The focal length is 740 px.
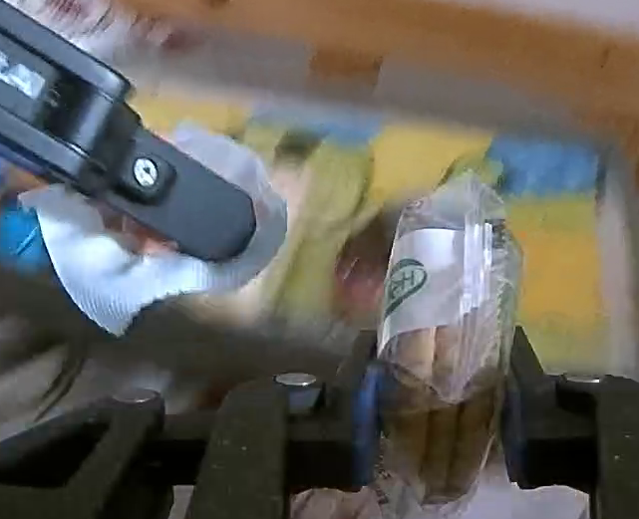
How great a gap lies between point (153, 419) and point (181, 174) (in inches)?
2.82

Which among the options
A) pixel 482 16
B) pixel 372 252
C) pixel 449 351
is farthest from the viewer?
pixel 482 16

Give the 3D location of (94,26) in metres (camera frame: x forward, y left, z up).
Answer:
(0.486, 0.161, 0.156)

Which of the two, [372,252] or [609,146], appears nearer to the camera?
[372,252]

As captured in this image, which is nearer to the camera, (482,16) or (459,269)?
(459,269)

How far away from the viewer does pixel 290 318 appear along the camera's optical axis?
9.89 inches

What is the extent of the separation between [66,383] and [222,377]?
0.191 feet

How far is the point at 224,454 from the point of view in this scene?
0.081 metres

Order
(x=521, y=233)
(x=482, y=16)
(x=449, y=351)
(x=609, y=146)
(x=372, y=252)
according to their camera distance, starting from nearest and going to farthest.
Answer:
(x=449, y=351) < (x=372, y=252) < (x=521, y=233) < (x=609, y=146) < (x=482, y=16)

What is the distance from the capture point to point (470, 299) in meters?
0.123

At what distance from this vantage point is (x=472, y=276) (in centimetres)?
12.4

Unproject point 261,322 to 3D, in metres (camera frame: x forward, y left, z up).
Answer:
(0.242, 0.019, -0.020)

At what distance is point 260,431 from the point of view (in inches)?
3.42

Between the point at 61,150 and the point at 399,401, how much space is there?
0.070 meters

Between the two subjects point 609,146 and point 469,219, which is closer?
point 469,219

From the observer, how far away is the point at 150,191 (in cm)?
14.7

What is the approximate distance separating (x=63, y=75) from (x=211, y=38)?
0.443 m

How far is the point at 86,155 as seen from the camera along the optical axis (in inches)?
4.93

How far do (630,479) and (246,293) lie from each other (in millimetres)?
196

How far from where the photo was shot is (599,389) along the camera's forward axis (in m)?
0.099

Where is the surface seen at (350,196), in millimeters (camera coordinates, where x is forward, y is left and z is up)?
(392, -16, 33)

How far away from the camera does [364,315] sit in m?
0.267
